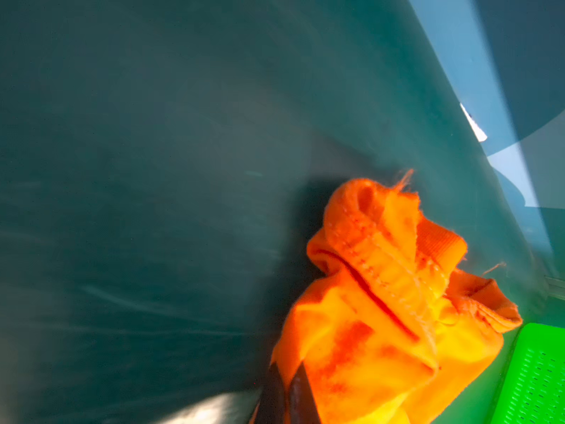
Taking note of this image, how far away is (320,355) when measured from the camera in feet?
0.275

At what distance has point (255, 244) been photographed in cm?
8.3

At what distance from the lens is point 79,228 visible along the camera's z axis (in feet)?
0.189

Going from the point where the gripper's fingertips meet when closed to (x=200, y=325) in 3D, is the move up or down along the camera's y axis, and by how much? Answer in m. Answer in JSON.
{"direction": "up", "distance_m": 0.018}

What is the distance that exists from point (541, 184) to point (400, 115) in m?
0.185

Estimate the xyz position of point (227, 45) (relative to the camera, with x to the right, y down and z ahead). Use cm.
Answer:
(-1.5, -4.3, 6.7)

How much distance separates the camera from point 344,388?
8.4 centimetres

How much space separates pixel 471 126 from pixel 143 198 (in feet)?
0.649

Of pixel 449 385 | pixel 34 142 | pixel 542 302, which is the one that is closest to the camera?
pixel 34 142

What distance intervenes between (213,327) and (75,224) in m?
0.048

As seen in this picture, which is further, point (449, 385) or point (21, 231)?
point (449, 385)

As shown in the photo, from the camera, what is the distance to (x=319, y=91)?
0.273 feet

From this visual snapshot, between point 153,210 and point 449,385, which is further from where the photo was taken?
point 449,385

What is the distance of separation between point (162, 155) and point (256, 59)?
38mm

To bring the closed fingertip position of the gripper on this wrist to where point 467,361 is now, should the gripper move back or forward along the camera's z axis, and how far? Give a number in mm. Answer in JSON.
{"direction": "forward", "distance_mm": 64}

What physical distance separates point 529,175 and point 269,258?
0.762 ft

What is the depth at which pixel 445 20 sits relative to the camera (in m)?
0.110

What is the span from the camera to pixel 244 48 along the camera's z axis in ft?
0.226

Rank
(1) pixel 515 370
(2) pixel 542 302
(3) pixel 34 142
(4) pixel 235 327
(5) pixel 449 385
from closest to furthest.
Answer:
(3) pixel 34 142 < (4) pixel 235 327 < (5) pixel 449 385 < (1) pixel 515 370 < (2) pixel 542 302

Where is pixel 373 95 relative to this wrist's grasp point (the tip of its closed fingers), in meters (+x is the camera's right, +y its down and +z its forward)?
(0.036, -0.097, 0.004)

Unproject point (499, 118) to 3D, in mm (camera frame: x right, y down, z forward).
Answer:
(139, -56, 150)

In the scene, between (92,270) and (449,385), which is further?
(449,385)

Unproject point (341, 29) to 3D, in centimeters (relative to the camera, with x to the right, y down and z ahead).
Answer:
(2.1, -6.0, 8.4)

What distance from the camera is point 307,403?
6.7 centimetres

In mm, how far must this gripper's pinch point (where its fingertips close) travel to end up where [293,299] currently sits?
20

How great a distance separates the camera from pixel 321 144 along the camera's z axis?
8.8 centimetres

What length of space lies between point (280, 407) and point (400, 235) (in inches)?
2.69
